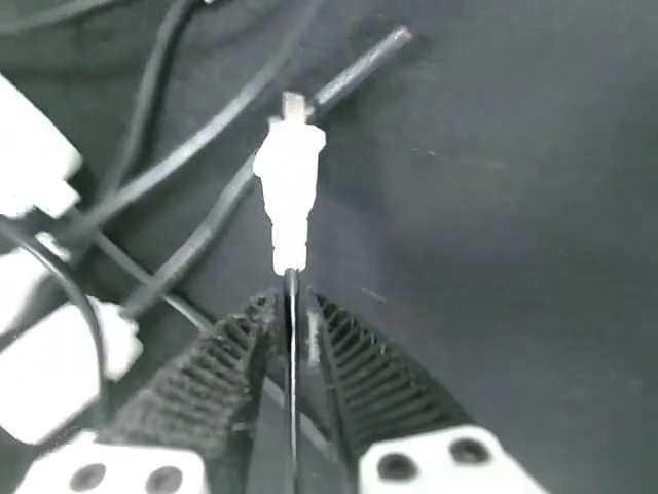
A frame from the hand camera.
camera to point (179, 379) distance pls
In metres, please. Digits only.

0.093

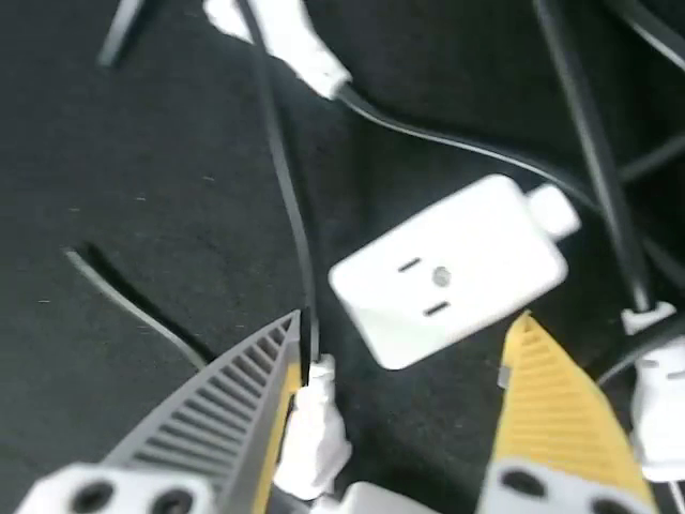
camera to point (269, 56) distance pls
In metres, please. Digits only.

0.152

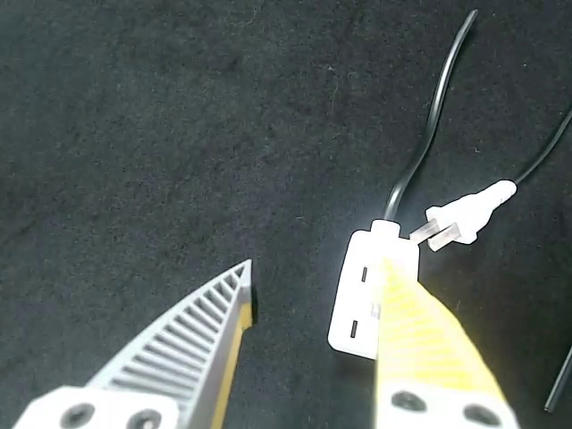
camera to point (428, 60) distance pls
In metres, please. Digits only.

0.211

